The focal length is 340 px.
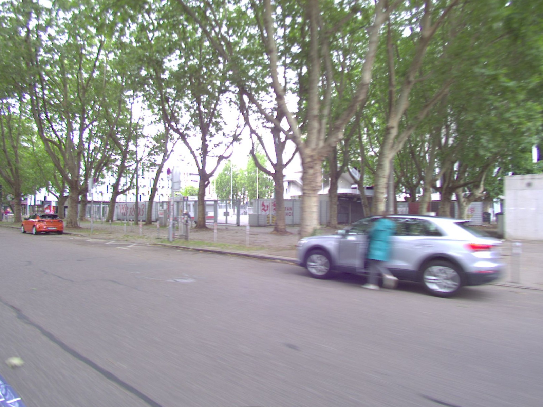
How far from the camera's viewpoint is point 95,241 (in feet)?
59.4

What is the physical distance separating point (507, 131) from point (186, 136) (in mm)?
24701

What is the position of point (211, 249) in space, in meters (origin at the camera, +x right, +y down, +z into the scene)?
(-2.57, 1.88, 14.25)

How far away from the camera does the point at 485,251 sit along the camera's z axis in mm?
6304

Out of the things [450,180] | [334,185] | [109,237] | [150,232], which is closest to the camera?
[109,237]

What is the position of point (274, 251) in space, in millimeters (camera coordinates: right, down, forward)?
(102, 1872, 13640)

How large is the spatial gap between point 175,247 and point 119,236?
864cm

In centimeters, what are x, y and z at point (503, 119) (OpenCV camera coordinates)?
(1142, -405, 1731)

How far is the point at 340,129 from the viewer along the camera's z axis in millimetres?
11819

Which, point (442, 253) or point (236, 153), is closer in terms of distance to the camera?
point (442, 253)

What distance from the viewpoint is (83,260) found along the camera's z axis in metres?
10.4

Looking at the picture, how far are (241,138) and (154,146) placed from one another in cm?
1443

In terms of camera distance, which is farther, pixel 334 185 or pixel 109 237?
pixel 334 185

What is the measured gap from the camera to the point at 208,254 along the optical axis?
13.2 m

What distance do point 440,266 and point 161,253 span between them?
10046 millimetres

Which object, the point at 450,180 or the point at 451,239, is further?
the point at 450,180

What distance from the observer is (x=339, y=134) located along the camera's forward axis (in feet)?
39.0

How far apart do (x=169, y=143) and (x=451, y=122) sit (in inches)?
1058

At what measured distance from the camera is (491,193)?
38408mm

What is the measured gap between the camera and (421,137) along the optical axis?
4396 cm

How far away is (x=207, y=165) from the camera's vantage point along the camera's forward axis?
27.4 m

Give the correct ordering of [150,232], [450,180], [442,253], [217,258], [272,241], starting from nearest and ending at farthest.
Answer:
[442,253], [217,258], [272,241], [150,232], [450,180]

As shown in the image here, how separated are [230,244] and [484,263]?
12.0 metres
